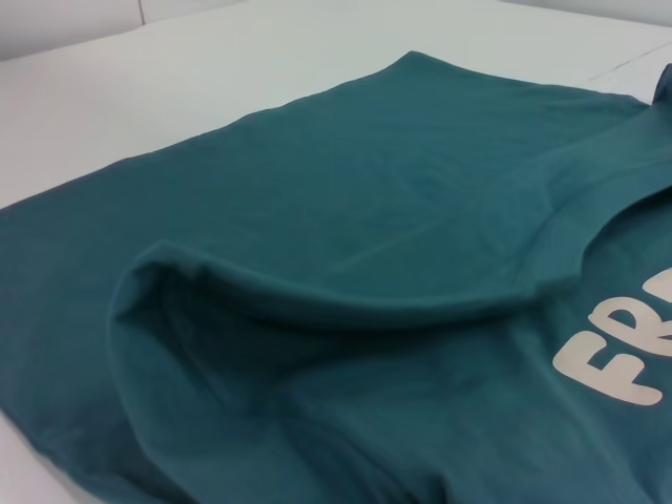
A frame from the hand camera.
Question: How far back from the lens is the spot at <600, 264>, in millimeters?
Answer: 357 mm

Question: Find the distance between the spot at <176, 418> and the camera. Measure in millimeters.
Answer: 263 mm

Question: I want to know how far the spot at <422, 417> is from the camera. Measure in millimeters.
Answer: 266 mm

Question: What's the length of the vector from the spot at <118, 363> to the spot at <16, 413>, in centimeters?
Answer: 5.3 cm

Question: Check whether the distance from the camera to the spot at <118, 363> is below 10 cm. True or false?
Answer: false

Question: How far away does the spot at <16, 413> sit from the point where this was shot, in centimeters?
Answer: 28.6 cm

